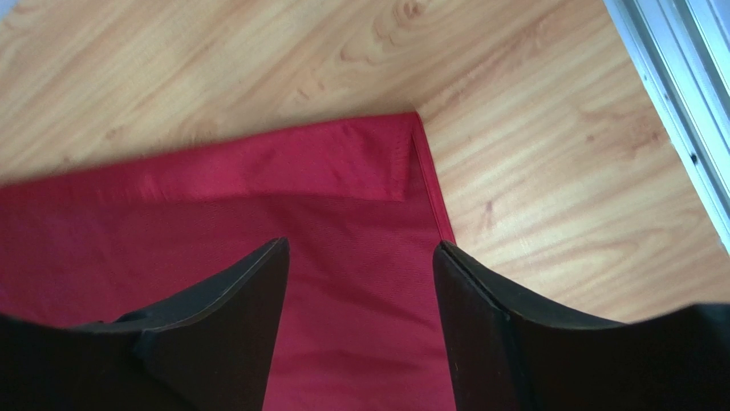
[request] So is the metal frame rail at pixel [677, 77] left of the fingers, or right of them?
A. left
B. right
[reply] B
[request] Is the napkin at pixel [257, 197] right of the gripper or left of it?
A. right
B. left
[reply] B
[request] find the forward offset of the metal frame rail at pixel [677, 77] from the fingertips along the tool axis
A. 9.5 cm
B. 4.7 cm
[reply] A
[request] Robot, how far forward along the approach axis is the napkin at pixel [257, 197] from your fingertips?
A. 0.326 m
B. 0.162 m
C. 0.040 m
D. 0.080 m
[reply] D
